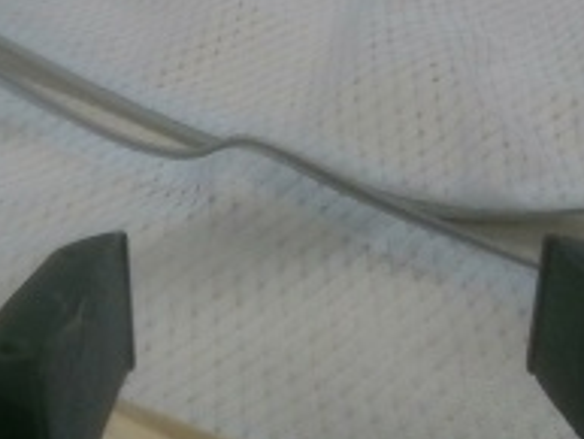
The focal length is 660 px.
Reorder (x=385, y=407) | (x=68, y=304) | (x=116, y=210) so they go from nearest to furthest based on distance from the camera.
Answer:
(x=68, y=304)
(x=385, y=407)
(x=116, y=210)

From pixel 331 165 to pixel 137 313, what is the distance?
7.5cm

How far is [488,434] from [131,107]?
0.519 ft

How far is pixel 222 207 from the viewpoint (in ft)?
0.660

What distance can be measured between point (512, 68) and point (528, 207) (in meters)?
0.061

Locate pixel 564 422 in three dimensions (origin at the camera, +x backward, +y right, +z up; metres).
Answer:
(-0.155, 0.064, -0.047)

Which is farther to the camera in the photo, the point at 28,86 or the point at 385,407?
the point at 28,86

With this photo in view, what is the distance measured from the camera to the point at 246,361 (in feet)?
0.570

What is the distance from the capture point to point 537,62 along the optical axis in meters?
0.230

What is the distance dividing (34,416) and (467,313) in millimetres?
131

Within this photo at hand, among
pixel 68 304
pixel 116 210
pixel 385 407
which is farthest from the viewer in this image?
pixel 116 210

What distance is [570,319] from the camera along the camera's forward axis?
0.091 m

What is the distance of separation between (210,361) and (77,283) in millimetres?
98

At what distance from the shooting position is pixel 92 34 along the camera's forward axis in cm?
26.1

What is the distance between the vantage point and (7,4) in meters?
0.279

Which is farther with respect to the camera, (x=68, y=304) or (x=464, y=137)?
(x=464, y=137)

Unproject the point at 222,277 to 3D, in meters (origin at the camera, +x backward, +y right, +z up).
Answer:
(-0.187, -0.020, -0.016)

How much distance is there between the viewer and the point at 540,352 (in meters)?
0.100

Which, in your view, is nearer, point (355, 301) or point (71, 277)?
point (71, 277)

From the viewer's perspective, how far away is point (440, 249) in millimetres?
187

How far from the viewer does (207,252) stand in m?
0.192

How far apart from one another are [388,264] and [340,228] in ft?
0.059

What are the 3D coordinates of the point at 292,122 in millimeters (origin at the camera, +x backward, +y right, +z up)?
(-224, 0, 33)
